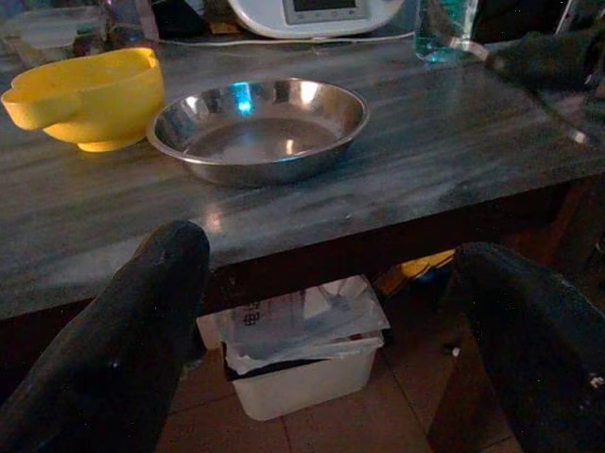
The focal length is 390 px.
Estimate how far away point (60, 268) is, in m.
0.200
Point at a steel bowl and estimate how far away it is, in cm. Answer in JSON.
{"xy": [244, 134], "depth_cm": 31.0}
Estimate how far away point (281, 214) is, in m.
0.231
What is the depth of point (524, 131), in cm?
30.1
